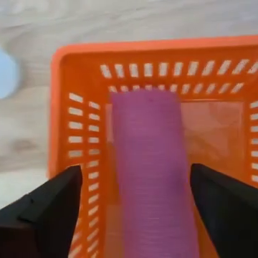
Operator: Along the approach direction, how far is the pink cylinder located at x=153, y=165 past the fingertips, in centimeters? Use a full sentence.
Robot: The gripper's remaining advance to be level with the pink cylinder located at x=153, y=165 is 2.0 centimeters.
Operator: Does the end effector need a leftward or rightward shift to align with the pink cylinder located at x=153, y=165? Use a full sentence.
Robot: Relative to my fingers, the pink cylinder located at x=153, y=165 is on my right.
